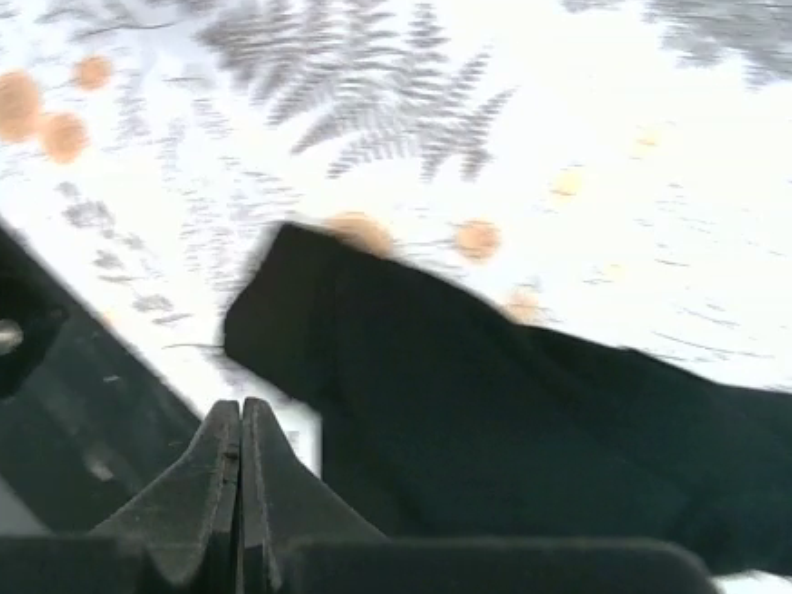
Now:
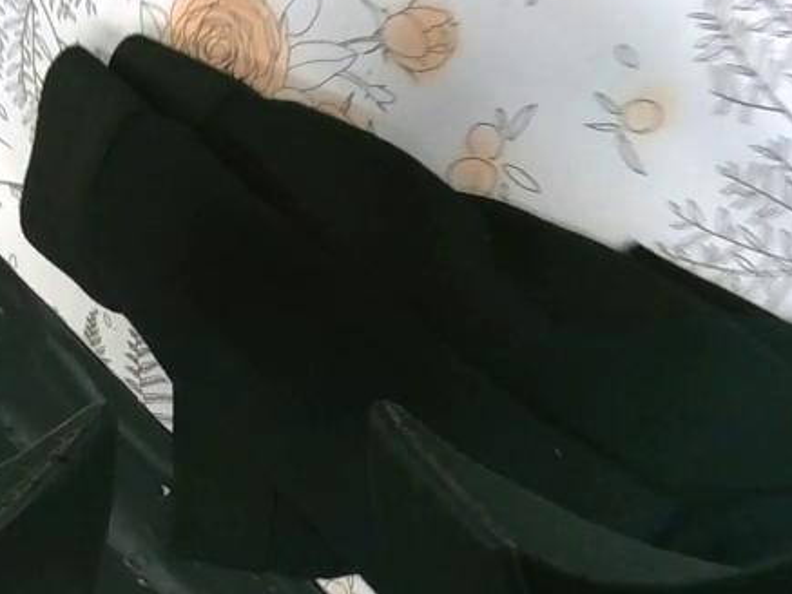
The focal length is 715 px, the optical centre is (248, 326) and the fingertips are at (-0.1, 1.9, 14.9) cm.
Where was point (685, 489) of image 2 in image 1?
[696, 490]
